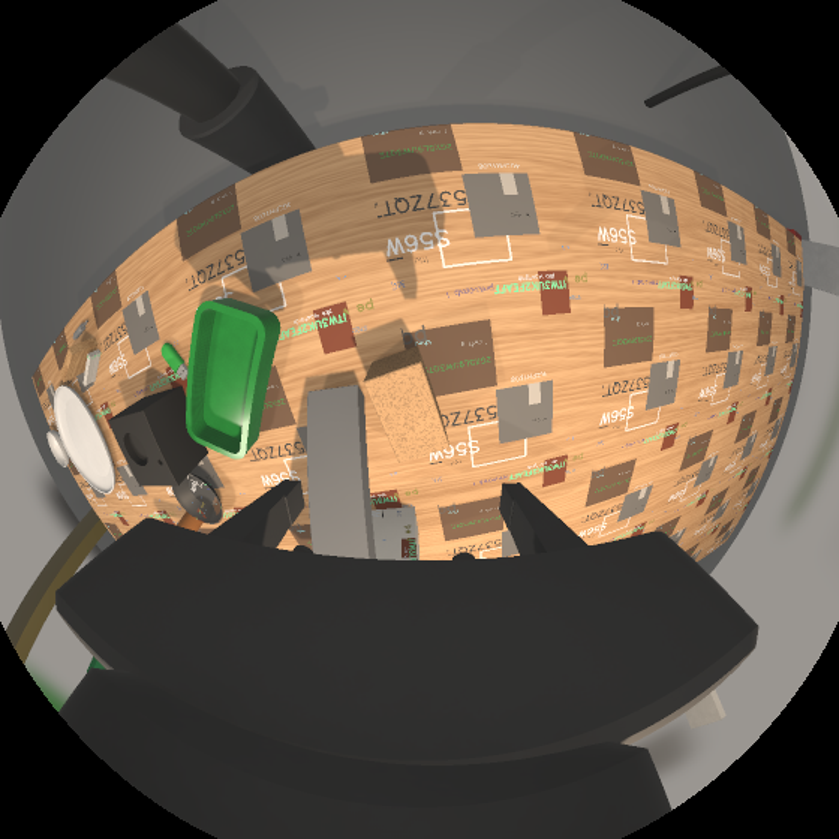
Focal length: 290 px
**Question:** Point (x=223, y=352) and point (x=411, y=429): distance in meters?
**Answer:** ~0.183 meters.

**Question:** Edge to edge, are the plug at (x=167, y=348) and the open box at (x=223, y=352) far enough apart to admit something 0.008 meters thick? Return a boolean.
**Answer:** True

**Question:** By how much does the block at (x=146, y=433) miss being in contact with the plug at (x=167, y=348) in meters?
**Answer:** ~0.012 meters.

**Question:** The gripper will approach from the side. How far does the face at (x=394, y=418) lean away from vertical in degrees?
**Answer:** ~90 degrees.

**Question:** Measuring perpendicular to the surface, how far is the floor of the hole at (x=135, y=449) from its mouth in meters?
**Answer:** ~0.009 meters.

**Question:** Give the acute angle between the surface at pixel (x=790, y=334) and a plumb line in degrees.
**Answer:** ~90 degrees.

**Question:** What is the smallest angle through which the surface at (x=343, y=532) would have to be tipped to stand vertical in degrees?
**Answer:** ~48 degrees.

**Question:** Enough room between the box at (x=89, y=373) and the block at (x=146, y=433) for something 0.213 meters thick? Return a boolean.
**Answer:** False

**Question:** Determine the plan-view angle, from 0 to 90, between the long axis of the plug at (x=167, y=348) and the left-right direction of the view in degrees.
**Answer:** ~53 degrees.

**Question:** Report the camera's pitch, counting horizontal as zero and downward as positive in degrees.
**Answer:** ~64 degrees.

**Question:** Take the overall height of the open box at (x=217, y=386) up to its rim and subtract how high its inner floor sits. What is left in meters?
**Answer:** ~0.023 meters.

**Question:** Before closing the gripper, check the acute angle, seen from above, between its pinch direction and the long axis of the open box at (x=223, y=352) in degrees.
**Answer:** ~66 degrees.

